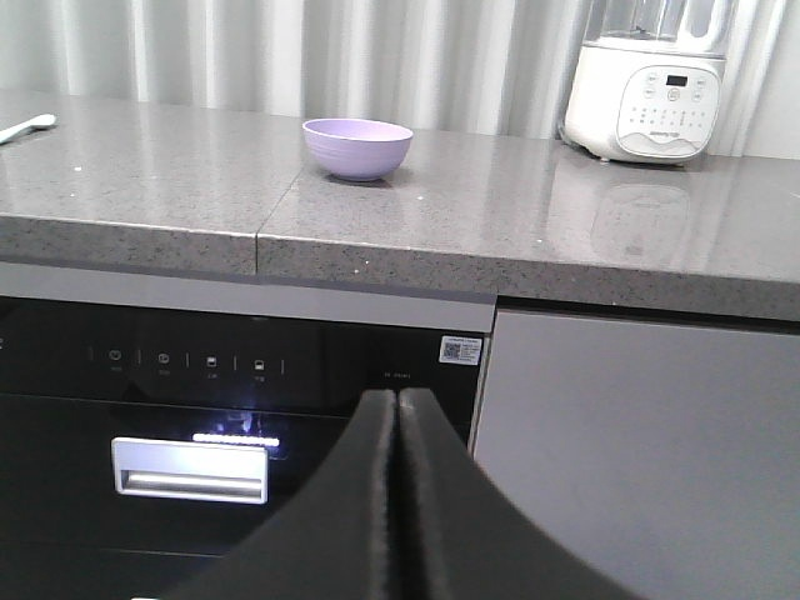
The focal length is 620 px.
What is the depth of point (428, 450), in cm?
9.3
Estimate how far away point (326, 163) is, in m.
0.733
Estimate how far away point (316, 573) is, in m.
0.062
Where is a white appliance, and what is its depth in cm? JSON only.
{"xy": [649, 89], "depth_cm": 91.1}
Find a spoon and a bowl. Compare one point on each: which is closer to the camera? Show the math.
Spoon: pixel (25, 125), depth: about 82.7 cm
Bowl: pixel (356, 146), depth: about 70.4 cm
Compare the depths: 70.4 < 82.7
Closer to the camera: bowl
